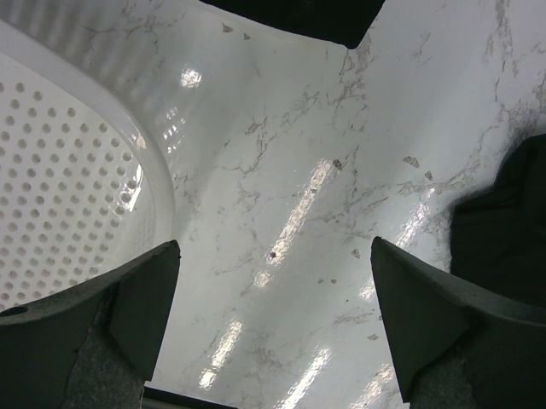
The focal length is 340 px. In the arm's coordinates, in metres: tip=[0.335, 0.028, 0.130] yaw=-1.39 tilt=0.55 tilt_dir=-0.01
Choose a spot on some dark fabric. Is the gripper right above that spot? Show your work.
Dark fabric: pixel (497, 226)
Spot straight below the gripper: (258, 178)
Offset right in the picture ≈ 0.199 m
Offset up in the picture ≈ -0.042 m
Picture right, in the arm's axes = (cos(yaw), sin(yaw)) = (cos(-1.39), sin(-1.39)) = (0.180, -0.984)
Picture up, in the arm's axes = (-sin(yaw), cos(yaw)) = (0.984, 0.180)
Move = offset right * picture right + offset up * picture up = 0.199 * (0.180, -0.984) + (-0.042) * (0.984, 0.180) = (-0.006, -0.203) m
Target = tip + move = (0.335, 0.028) + (-0.006, -0.203) = (0.329, -0.175) m
Length of the move = sqrt((-0.006)^2 + (-0.203)^2) = 0.203 m
Lined up (within 0.02 m)? 0.203 >= 0.02, so no
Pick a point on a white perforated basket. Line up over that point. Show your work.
White perforated basket: pixel (86, 187)
Spot straight below the gripper: (258, 178)
Offset right in the picture ≈ -0.126 m
Offset up in the picture ≈ -0.001 m
Picture right, in the arm's axes = (cos(yaw), sin(yaw)) = (cos(-1.39), sin(-1.39)) = (0.180, -0.984)
Picture up, in the arm's axes = (-sin(yaw), cos(yaw)) = (0.984, 0.180)
Move = offset right * picture right + offset up * picture up = -0.126 * (0.180, -0.984) + (-0.001) * (0.984, 0.180) = (-0.024, 0.124) m
Target = tip + move = (0.335, 0.028) + (-0.024, 0.124) = (0.311, 0.152) m
Length of the move = sqrt((-0.024)^2 + 0.124^2) = 0.126 m
Lined up already (within 0.02 m)? 0.126 >= 0.02, so no
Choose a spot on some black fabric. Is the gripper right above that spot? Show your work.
Black fabric: pixel (342, 21)
Spot straight below the gripper: (258, 178)
Offset right in the picture ≈ 0.043 m
Offset up in the picture ≈ 0.100 m
Picture right, in the arm's axes = (cos(yaw), sin(yaw)) = (cos(-1.39), sin(-1.39)) = (0.180, -0.984)
Picture up, in the arm's axes = (-sin(yaw), cos(yaw)) = (0.984, 0.180)
Move = offset right * picture right + offset up * picture up = 0.043 * (0.180, -0.984) + 0.100 * (0.984, 0.180) = (0.106, -0.024) m
Target = tip + move = (0.335, 0.028) + (0.106, -0.024) = (0.441, 0.004) m
Length of the move = sqrt(0.106^2 + (-0.024)^2) = 0.109 m
Lined up (within 0.02 m)? 0.109 >= 0.02, so no
